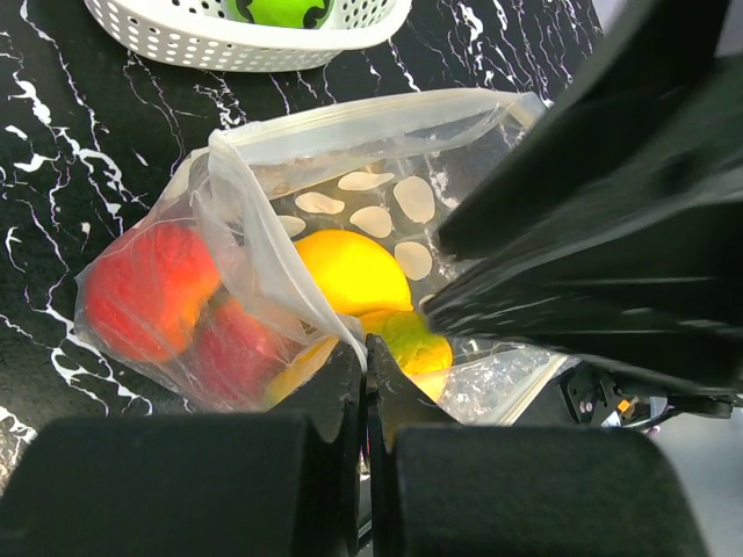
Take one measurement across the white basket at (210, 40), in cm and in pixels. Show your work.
Actual span: about 18.5 cm
Edge pixels: (112, 35), (391, 35)
Span in pixels = 391 - 112 = 279 px
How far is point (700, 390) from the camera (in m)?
0.115
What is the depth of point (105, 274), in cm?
24.3
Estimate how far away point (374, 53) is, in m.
0.423
